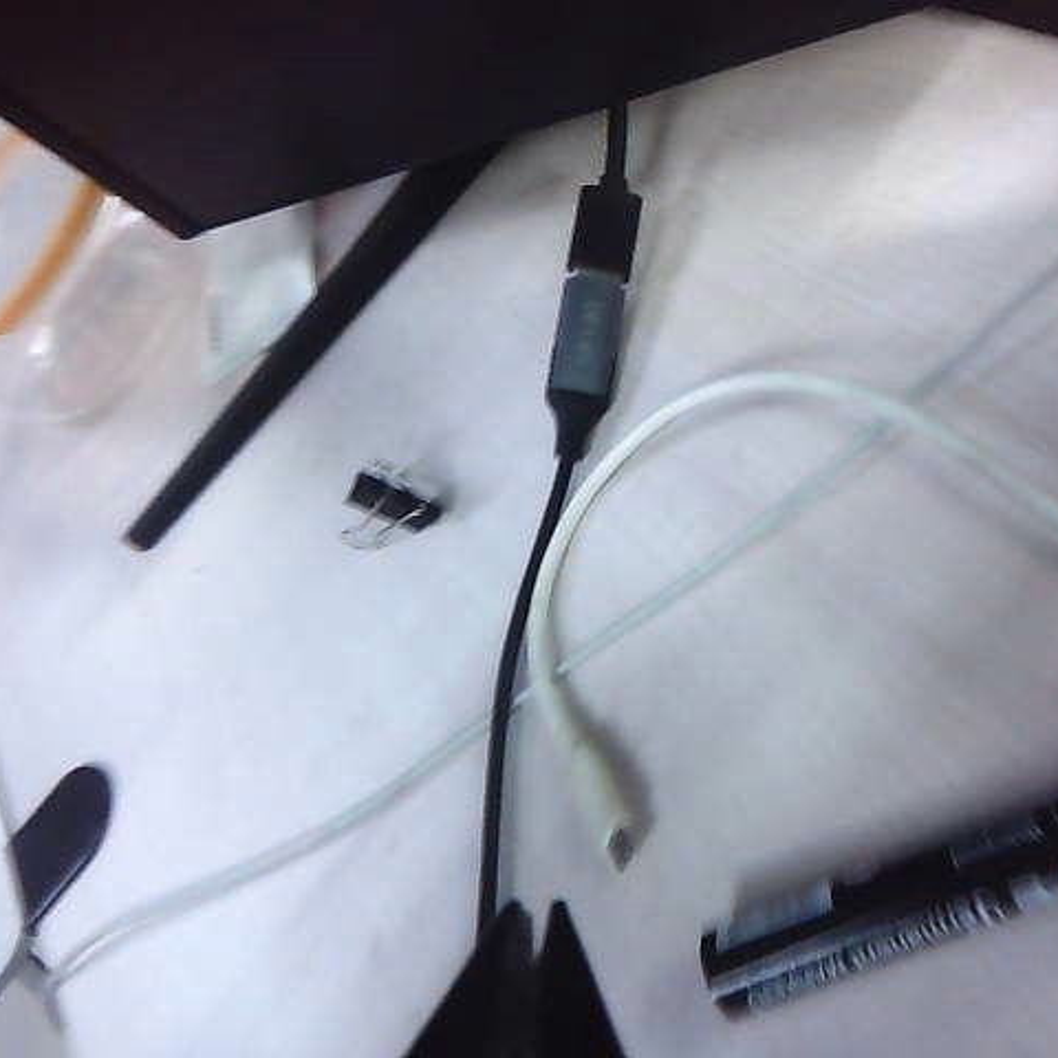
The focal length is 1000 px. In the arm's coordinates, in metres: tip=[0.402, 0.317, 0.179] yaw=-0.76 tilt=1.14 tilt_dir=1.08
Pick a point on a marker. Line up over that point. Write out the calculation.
Marker: pixel (1008, 865)
Going straight down, the gripper lands at: (933, 1023)
Error right in the picture ≈ 0.022 m
Error up in the picture ≈ 0.025 m
Picture right, in the arm's axes = (cos(yaw), sin(yaw)) = (cos(-0.76), sin(-0.76)) = (0.725, -0.689)
Picture up, in the arm's axes = (-sin(yaw), cos(yaw)) = (0.689, 0.725)
Move = error right × picture right + error up × picture up = 0.022 × (0.725, -0.689) + 0.025 × (0.689, 0.725) = (0.033, 0.003) m
Target = tip + move = (0.402, 0.317) + (0.033, 0.003) = (0.435, 0.320) m
Length of the move = √(0.033² + 0.003²) = 0.033 m
Lined up already (within 0.02 m)? 0.033 ≥ 0.02, so no
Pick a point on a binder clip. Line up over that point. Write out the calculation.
Binder clip: pixel (395, 505)
Going straight down, the gripper lands at: (933, 1023)
Error right in the picture ≈ -0.146 m
Error up in the picture ≈ 0.147 m
Picture right, in the arm's axes = (cos(yaw), sin(yaw)) = (cos(-0.76), sin(-0.76)) = (0.725, -0.689)
Picture up, in the arm's axes = (-sin(yaw), cos(yaw)) = (0.689, 0.725)
Move = error right × picture right + error up × picture up = -0.146 × (0.725, -0.689) + 0.147 × (0.689, 0.725) = (-0.005, 0.207) m
Target = tip + move = (0.402, 0.317) + (-0.005, 0.207) = (0.397, 0.524) m
Length of the move = √((-0.005)² + 0.207²) = 0.207 m
Lined up already (within 0.02 m)? 0.207 ≥ 0.02, so no
